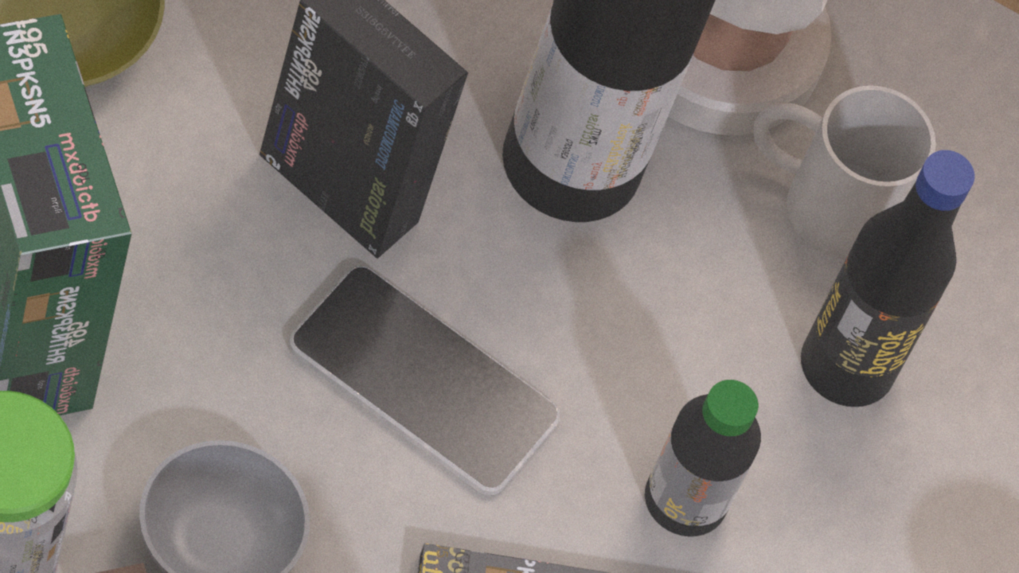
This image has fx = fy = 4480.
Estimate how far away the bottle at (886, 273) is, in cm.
261.7
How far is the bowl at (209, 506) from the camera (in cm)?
257.5
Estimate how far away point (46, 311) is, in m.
2.494
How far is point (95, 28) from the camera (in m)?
2.746
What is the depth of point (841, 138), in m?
2.772
